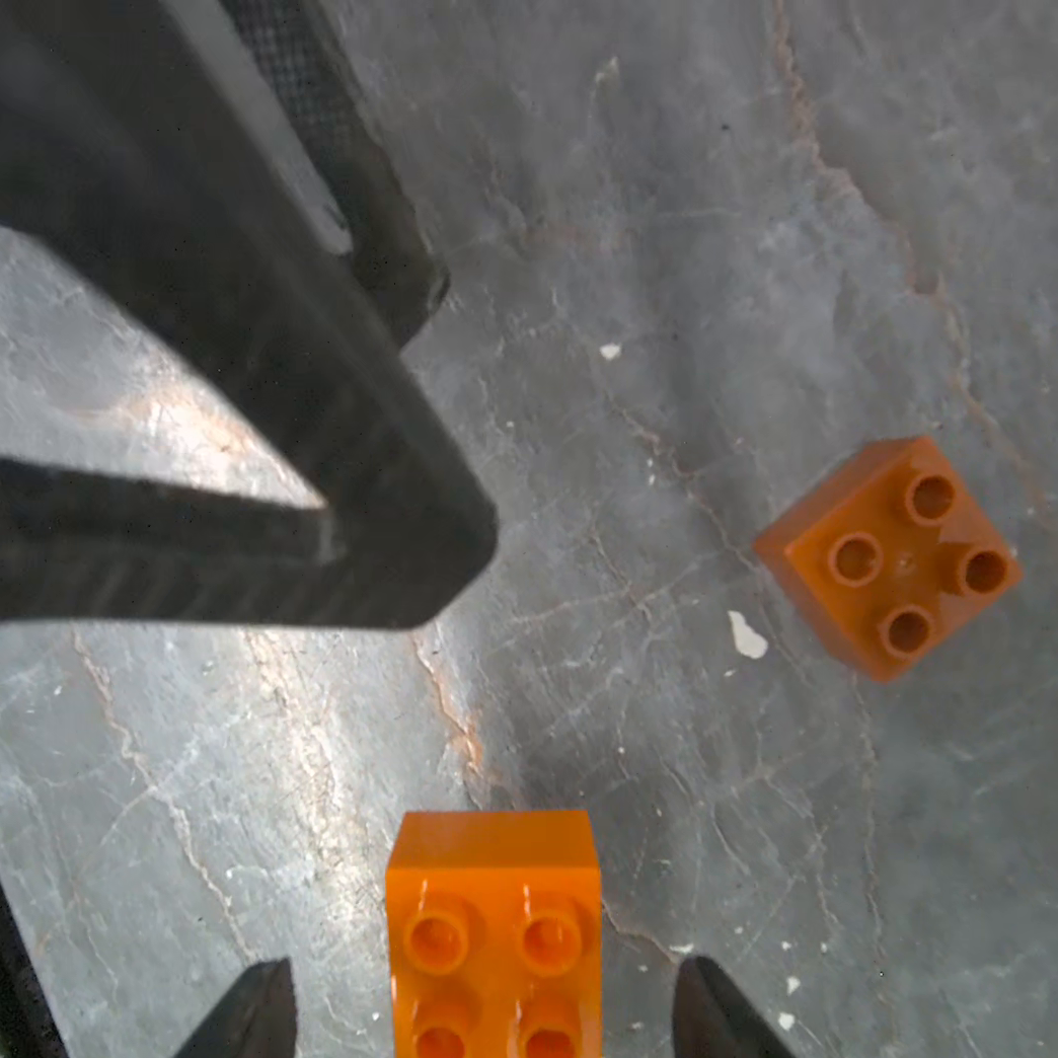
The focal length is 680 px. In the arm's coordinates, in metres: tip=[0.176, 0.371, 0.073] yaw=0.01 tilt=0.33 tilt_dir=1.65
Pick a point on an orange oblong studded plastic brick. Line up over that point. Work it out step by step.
Orange oblong studded plastic brick: pixel (887, 554)
Spot straight below the gripper: (485, 967)
Error right in the image ≈ 0.074 m
Error up in the image ≈ 0.055 m
Image right, in the arm's axes = (cos(yaw), sin(yaw)) = (cos(0.01), sin(0.01)) = (1.000, 0.010)
Image up, in the arm's axes = (-sin(yaw), cos(yaw)) = (-0.010, 1.000)
Move = error right · image right + error up · image up = 0.074 · (1.000, 0.010) + 0.055 · (-0.010, 1.000) = (0.073, 0.056) m
Target = tip + move = (0.176, 0.371) + (0.073, 0.056) = (0.249, 0.427) m
Distance to move = √(0.073² + 0.056²) = 0.092 m
Lined up before moving (within 0.02 m)? 0.092 ≥ 0.02, so no
